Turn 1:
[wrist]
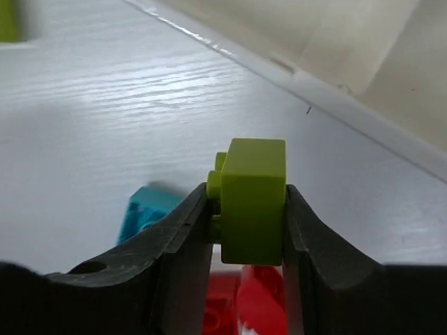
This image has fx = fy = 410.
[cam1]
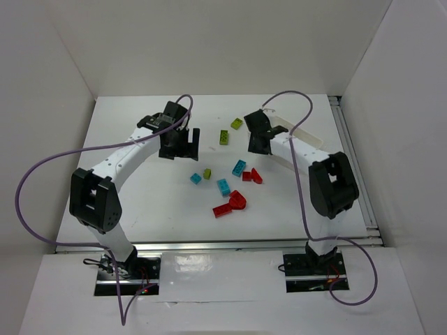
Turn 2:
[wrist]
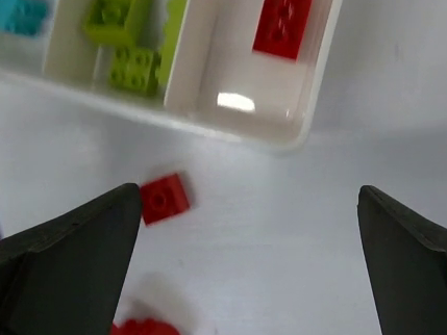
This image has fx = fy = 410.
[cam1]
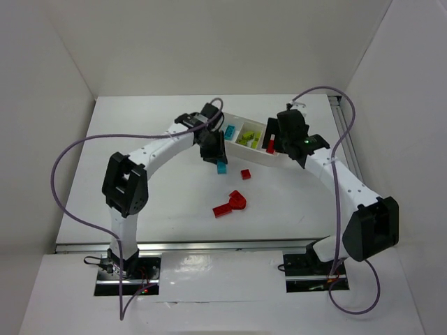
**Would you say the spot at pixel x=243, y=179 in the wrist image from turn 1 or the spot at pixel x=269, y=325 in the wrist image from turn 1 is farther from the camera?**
spot at pixel x=269, y=325 in the wrist image from turn 1

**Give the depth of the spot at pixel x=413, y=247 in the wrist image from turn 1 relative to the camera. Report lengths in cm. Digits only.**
21.4

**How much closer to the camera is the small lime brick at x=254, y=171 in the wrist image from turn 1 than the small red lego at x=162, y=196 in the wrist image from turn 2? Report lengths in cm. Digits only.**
18.8

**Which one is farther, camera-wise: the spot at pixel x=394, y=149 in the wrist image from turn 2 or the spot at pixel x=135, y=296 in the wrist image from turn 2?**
spot at pixel x=135, y=296 in the wrist image from turn 2

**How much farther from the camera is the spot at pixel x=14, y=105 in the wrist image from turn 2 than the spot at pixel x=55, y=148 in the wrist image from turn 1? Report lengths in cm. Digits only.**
13.0

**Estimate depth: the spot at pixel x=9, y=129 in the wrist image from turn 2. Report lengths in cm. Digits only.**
36.1

